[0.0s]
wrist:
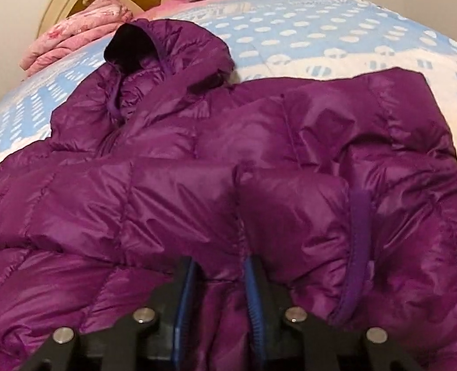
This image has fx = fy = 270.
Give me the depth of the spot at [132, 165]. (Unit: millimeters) 141 mm
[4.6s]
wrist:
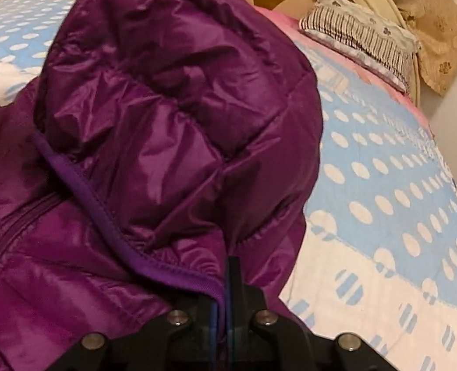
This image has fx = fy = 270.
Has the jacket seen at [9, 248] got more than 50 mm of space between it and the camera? Yes
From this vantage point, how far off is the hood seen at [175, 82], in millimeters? 102 mm
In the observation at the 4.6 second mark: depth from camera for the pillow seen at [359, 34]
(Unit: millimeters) 931 mm
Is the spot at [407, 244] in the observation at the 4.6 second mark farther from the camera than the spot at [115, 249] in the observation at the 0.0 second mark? Yes
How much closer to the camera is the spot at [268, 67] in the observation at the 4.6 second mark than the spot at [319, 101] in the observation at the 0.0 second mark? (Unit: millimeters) 40 mm
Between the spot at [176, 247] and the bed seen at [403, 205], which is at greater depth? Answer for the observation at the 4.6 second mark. The bed seen at [403, 205]
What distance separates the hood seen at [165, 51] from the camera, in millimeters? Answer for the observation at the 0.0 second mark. 305 mm
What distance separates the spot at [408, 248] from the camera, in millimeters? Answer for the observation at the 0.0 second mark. 88 mm
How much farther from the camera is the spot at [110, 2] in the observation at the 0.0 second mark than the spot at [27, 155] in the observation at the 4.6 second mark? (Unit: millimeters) 966 mm
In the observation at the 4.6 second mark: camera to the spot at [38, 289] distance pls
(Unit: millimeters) 93 mm
